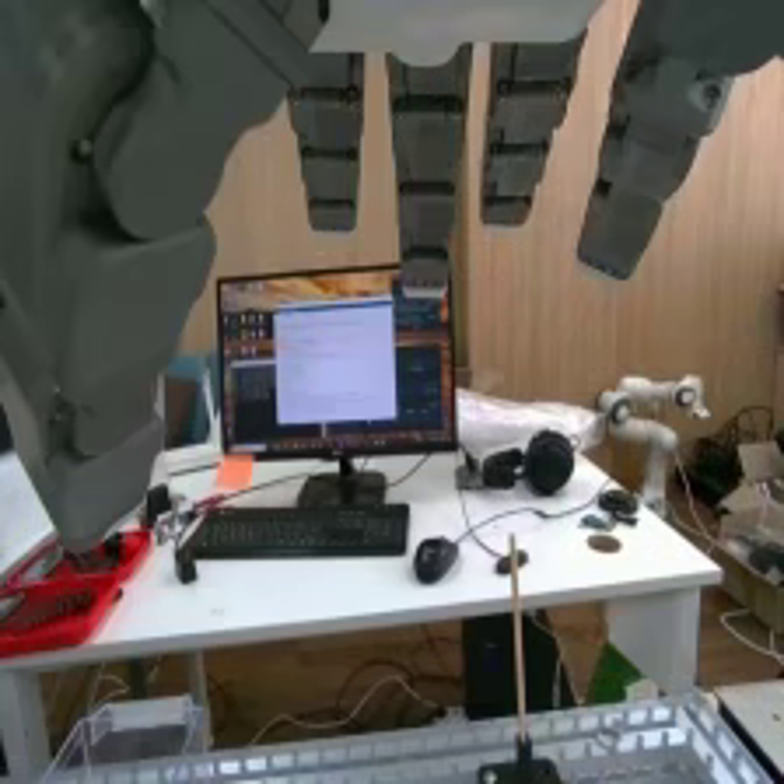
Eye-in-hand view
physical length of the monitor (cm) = 53.8
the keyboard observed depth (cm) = 94.1
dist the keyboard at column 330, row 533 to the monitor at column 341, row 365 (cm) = 29.4
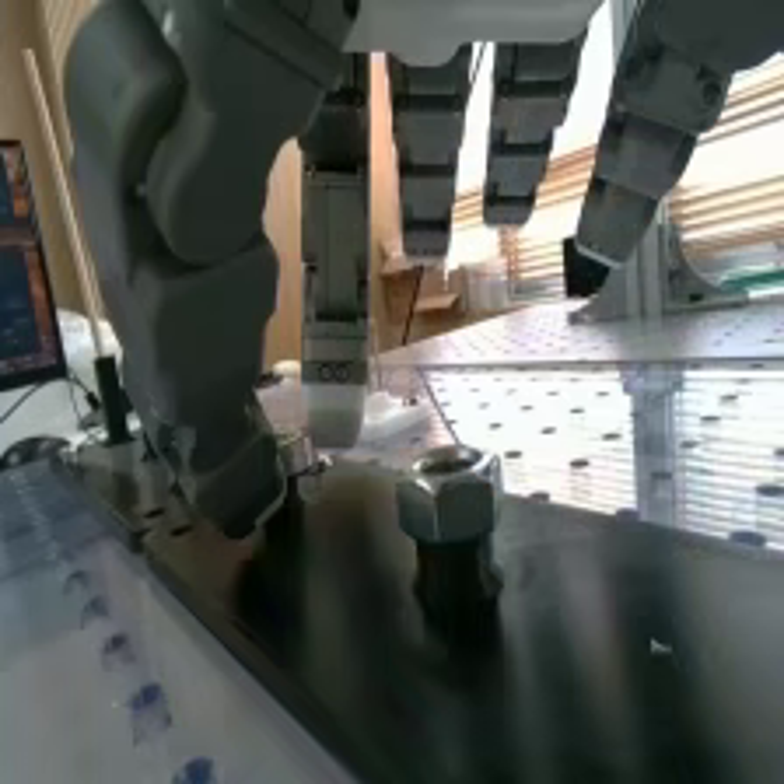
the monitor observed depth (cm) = 82.4
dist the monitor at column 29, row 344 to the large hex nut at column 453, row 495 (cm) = 98.5
